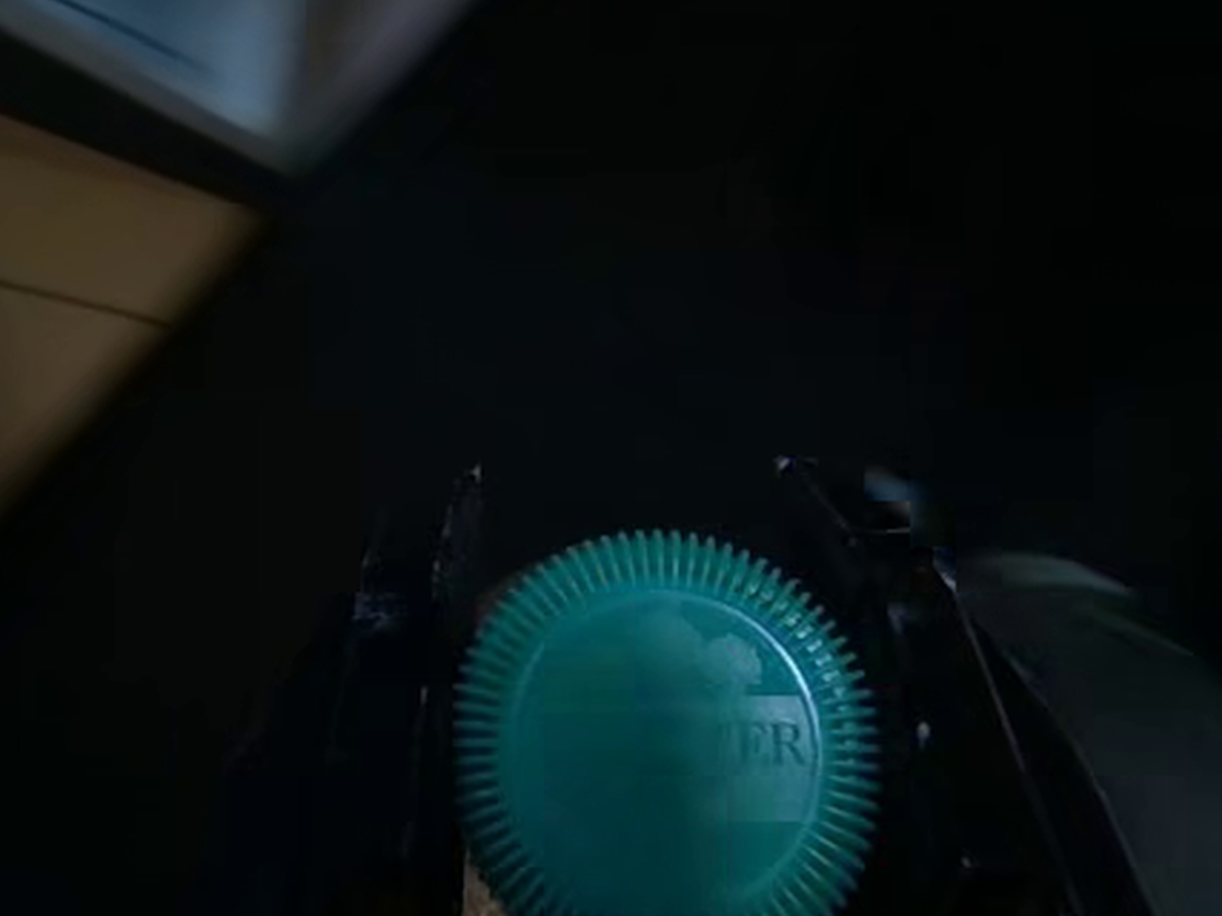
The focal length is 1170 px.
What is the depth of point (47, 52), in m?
0.377
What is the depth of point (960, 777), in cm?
7.1
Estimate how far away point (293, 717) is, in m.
0.074
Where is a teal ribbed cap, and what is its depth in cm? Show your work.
Position in the image: (665, 759)
Endpoints: (459, 751), (877, 771)
Apparent span = sqrt((877 - 459)^2 + (771 - 751)^2) = 418 px
True span ≈ 2.7 cm
Distance = focal length * true span / apparent span = 1170 * 2.7 / 418 = 7.6 cm
